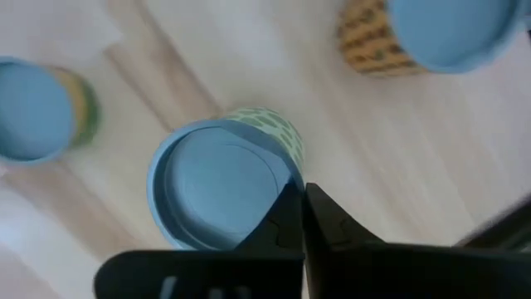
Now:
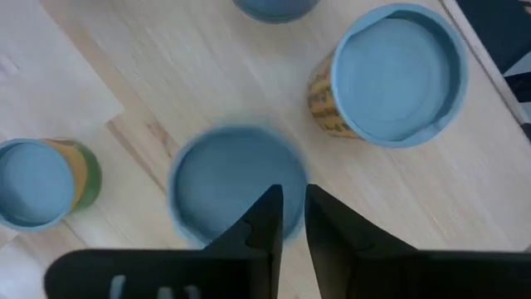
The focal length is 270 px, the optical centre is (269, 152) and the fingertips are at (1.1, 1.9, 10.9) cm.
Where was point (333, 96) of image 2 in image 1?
[389, 11]
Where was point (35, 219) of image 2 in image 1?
[26, 152]
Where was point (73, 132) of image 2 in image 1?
[67, 60]
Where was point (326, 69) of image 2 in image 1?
out of view
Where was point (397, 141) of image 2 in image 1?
[450, 66]
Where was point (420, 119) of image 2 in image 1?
[473, 45]
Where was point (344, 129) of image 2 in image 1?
[389, 55]
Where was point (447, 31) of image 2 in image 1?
out of view
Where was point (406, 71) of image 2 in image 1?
out of view
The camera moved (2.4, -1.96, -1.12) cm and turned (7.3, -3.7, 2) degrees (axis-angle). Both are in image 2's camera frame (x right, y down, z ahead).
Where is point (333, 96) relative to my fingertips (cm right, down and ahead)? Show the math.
Match in image 1: (389, 11)
Lens distortion: small
Corrected for the turn = (389, 11) rotated by (-7.3, 3.7, -2) degrees = (399, 45)
Parallax in x = 399 - 333 = 66 px
Pixels from centre = 399 - 269 = 130 px
Depth = (focal length * move right - pixels from centre * move ahead) / parallax = (270 * 2.4 - 130 * (-1.12)) / 66 = (648 - (-145.6)) / 66 = 793.6 / 66 = 12.0 cm
Right of the camera = (x - centre x) * depth / focal length = (333 - 269) * 12.0 / 270 = 2.8 cm
Down from the camera = (y - centre y) * depth / focal length = (96 - 152) * 12.0 / 270 = -2.5 cm
From the fingertips = (right, down, depth) - fingertips = (2.8, -2.5, 12.0) - (1.1, 1.9, 10.9) = (1.7, -4.4, 1.1) cm
Between the fingers? no
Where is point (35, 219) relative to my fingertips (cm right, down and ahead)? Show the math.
Match in image 1: (26, 152)
Lens distortion: small
Corrected for the turn = (26, 152) rotated by (-7.3, 3.7, -2) degrees = (54, 194)
Parallax in y = 194 - 219 = -25 px
Pixels from centre = 194 - 152 = 42 px
Depth = (focal length * move down - pixels from centre * move ahead) / parallax = (270 * (-1.96) - 42 * (-1.12)) / (-25) = (-529.2 - (-47.04)) / (-25) = -482.16 / (-25) = 19.3 cm
Right of the camera ≈ -17.0 cm
Down from the camera ≈ 4.8 cm
From the fingertips = (right, down, depth) - fingertips = (-17.0, 4.8, 19.3) - (1.1, 1.9, 10.9) = (-18.1, 2.9, 8.4) cm
Between the fingers? no
